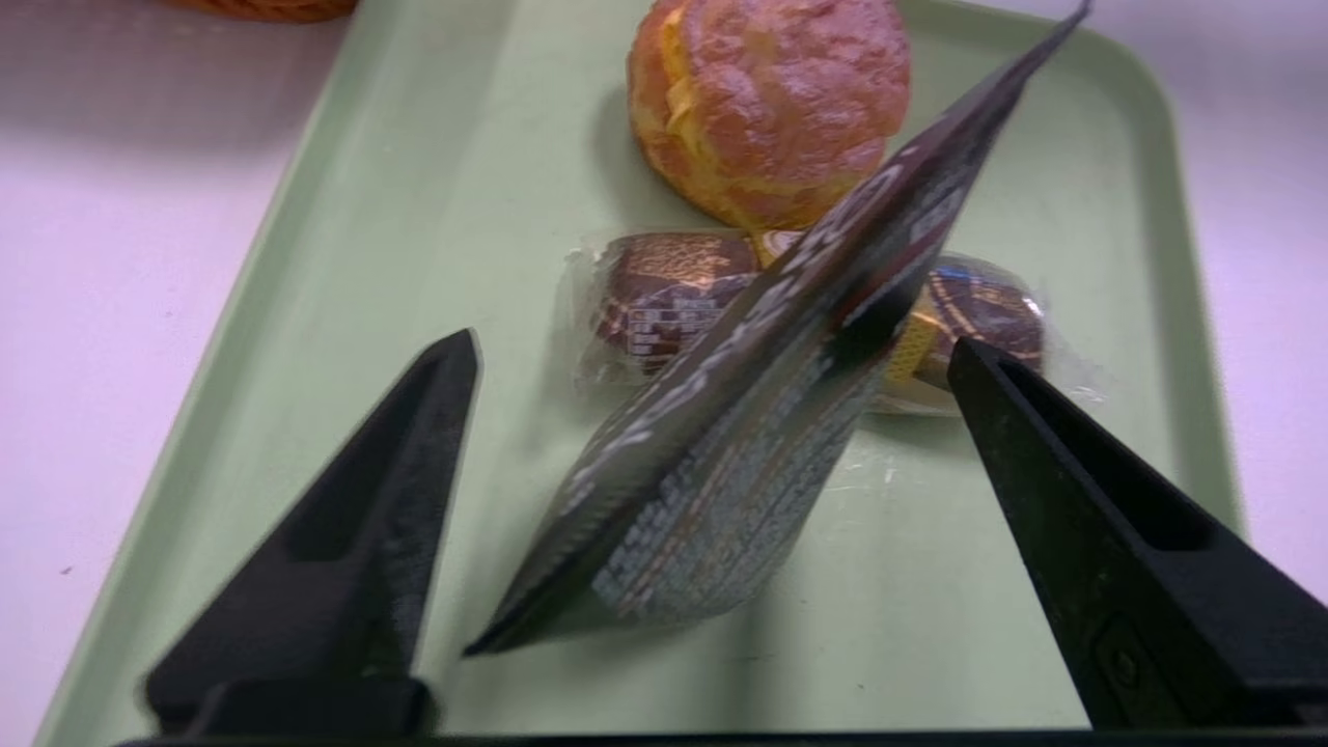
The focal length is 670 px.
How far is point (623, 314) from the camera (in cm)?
15.6
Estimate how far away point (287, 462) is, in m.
0.167
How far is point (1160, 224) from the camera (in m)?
0.219
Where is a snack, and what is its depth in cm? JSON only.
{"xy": [768, 81], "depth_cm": 15.9}
